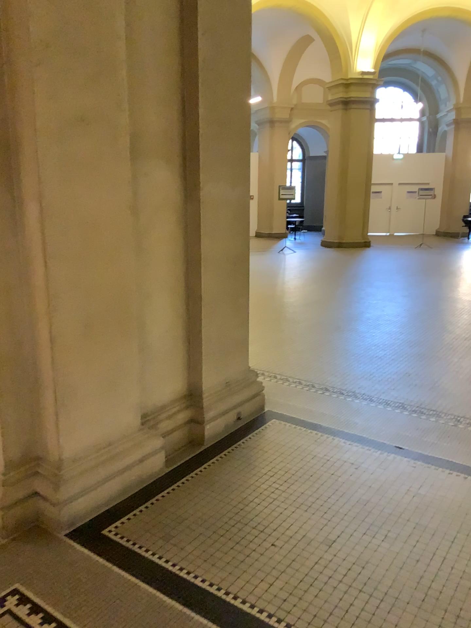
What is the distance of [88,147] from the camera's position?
243 cm

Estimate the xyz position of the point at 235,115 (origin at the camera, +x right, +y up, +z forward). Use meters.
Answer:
(0.01, 1.22, 3.31)

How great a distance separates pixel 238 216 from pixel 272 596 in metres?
2.24

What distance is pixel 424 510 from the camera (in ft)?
8.57

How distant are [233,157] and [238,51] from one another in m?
0.63

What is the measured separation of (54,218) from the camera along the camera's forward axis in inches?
91.0

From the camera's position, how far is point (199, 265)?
320cm

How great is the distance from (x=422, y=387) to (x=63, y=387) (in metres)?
2.96

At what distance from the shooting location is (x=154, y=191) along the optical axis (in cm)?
291

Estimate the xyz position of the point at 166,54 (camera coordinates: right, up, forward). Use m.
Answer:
(-0.37, 1.39, 2.87)

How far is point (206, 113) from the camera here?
3.07 metres

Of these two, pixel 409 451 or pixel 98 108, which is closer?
pixel 98 108

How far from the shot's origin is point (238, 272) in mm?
3570

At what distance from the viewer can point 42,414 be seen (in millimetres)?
2508

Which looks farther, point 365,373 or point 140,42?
point 365,373

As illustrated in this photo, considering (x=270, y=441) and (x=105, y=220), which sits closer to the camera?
(x=105, y=220)

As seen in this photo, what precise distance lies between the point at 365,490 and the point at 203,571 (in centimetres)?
103

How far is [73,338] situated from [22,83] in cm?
114

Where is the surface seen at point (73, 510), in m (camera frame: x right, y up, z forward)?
(-0.78, -0.99, 2.53)

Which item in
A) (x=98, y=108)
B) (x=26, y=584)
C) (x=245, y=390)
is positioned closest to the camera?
(x=26, y=584)

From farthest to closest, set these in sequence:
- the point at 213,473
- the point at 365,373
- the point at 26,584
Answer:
the point at 365,373
the point at 213,473
the point at 26,584

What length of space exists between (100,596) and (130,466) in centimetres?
81

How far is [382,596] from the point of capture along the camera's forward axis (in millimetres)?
2074
